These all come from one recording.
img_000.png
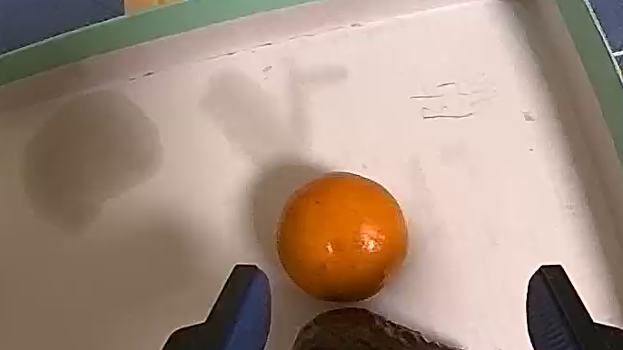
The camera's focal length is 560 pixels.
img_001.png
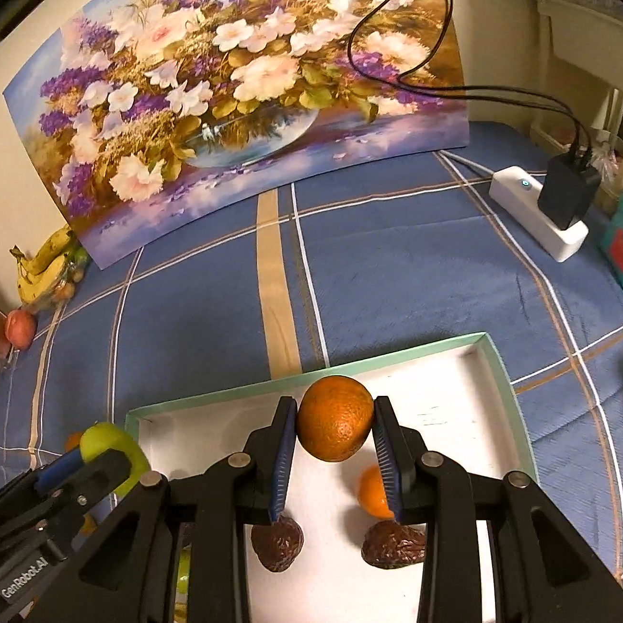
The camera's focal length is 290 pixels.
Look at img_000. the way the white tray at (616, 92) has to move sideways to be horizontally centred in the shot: left.
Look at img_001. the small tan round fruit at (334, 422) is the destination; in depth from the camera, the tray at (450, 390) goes closer
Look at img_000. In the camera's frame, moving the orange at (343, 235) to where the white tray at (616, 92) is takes 7.9 cm to the right, 3.8 cm up and 1.9 cm forward.
